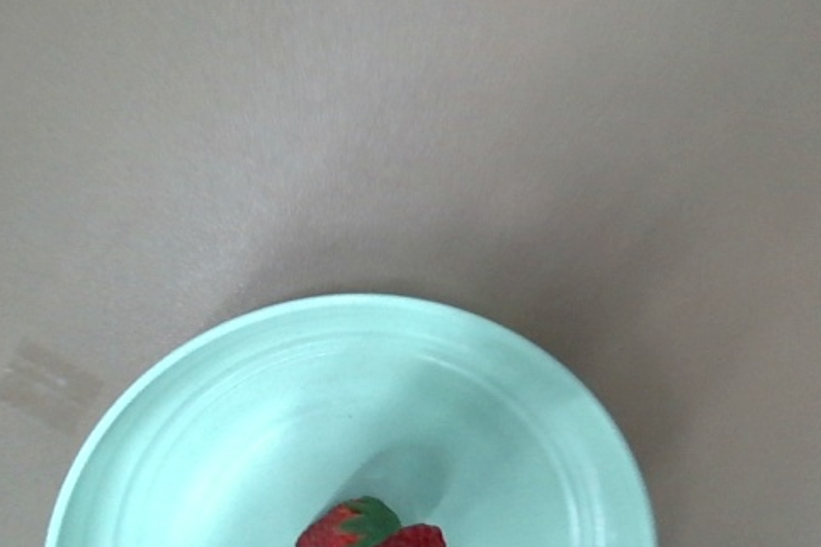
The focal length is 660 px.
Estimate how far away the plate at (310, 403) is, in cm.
20.9
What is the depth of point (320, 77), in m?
0.217
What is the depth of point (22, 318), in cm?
21.6
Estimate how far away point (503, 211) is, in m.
0.229
